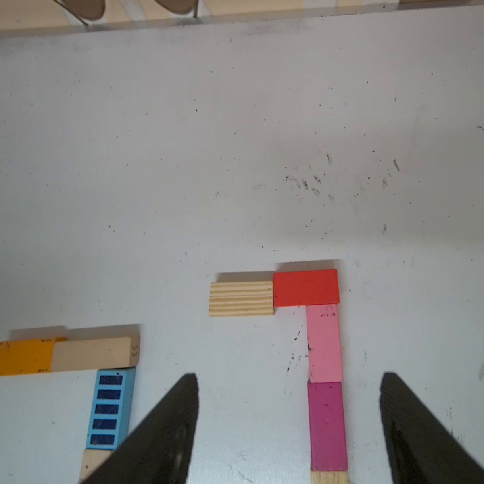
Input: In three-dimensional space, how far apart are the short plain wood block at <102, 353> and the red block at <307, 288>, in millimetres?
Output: Around 203 mm, point to point.
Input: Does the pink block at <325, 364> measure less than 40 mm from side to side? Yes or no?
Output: Yes.
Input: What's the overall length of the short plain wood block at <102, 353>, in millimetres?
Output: It comes to about 82 mm.
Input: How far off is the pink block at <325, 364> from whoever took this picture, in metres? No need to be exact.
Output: Around 0.24 m.
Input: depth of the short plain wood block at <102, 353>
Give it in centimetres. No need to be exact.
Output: Estimated at 26 cm.
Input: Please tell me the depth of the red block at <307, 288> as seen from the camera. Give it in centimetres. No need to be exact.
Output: Estimated at 26 cm.
